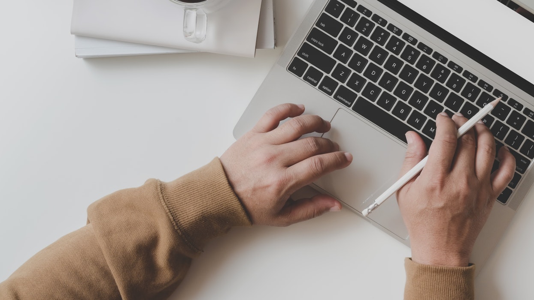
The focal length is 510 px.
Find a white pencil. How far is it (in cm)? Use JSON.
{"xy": [425, 159], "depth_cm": 48.7}
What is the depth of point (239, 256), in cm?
51.3
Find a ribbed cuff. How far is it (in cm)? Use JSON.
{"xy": [203, 205], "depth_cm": 47.6}
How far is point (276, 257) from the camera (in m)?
0.513
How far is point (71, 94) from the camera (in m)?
0.525
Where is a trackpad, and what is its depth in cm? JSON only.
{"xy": [366, 170], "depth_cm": 50.3}
